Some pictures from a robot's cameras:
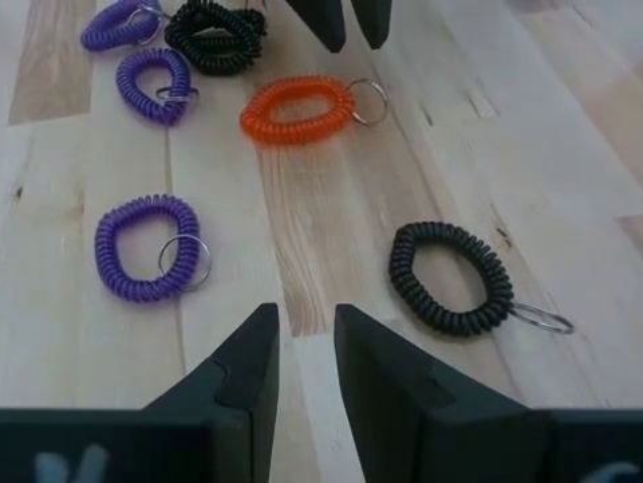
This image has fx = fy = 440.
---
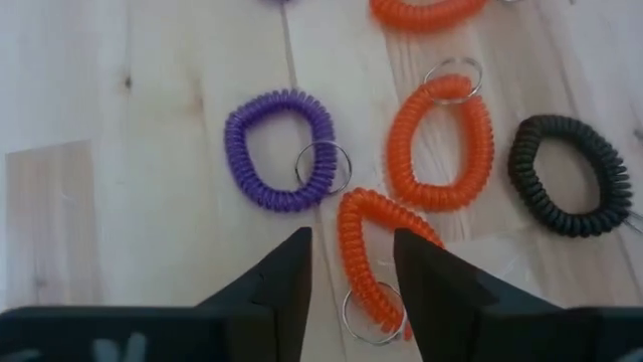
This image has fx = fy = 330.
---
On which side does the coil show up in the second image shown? Right.
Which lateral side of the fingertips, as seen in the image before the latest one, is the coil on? Left.
